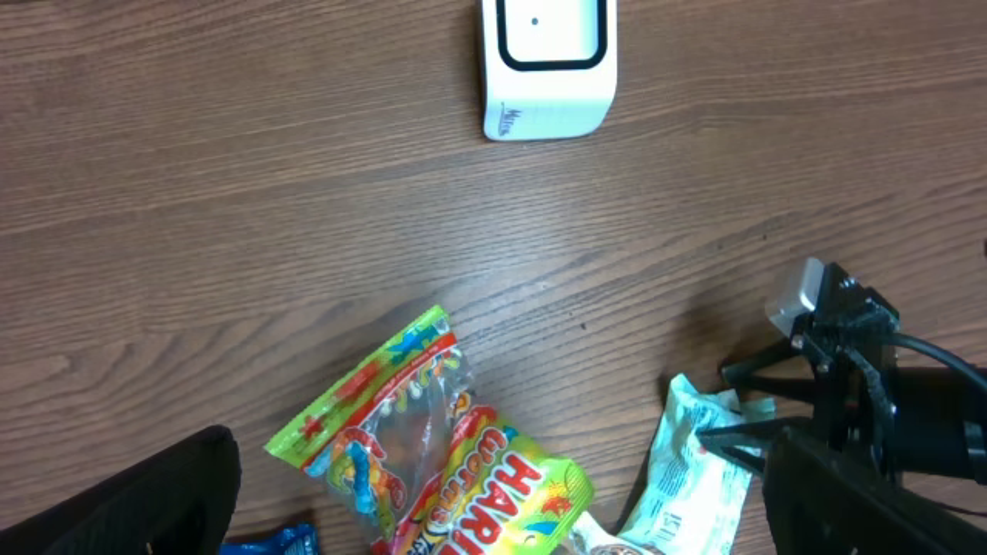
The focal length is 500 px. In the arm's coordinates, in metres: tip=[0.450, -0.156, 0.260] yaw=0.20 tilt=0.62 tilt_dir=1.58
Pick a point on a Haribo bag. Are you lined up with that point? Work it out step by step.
Haribo bag: at (454, 487)
Spot straight below the gripper: (445, 386)
Offset right in the picture ≈ 0.006 m
Offset up in the picture ≈ -0.058 m
Picture right, in the arm's axes = (cos(yaw), sin(yaw)) = (cos(0.20), sin(0.20)) = (0.980, 0.199)
Picture up, in the arm's axes = (-sin(yaw), cos(yaw)) = (-0.199, 0.980)
Move = offset right * picture right + offset up * picture up = 0.006 * (0.980, 0.199) + (-0.058) * (-0.199, 0.980) = (0.017, -0.056) m
Target = tip + move = (0.450, -0.156) + (0.017, -0.056) = (0.467, -0.212) m
Distance to move = sqrt(0.017^2 + (-0.056)^2) = 0.059 m
Lined up (within 0.02 m)? 0.059 >= 0.02, so no
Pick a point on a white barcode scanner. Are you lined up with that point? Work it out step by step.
White barcode scanner: at (549, 37)
Spot straight below the gripper: (445, 386)
Offset right in the picture ≈ 0.059 m
Offset up in the picture ≈ 0.223 m
Picture right, in the arm's axes = (cos(yaw), sin(yaw)) = (cos(0.20), sin(0.20)) = (0.980, 0.199)
Picture up, in the arm's axes = (-sin(yaw), cos(yaw)) = (-0.199, 0.980)
Move = offset right * picture right + offset up * picture up = 0.059 * (0.980, 0.199) + 0.223 * (-0.199, 0.980) = (0.013, 0.230) m
Target = tip + move = (0.450, -0.156) + (0.013, 0.230) = (0.463, 0.074) m
Distance to move = sqrt(0.013^2 + 0.230^2) = 0.230 m
Lined up (within 0.02 m)? 0.230 >= 0.02, so no
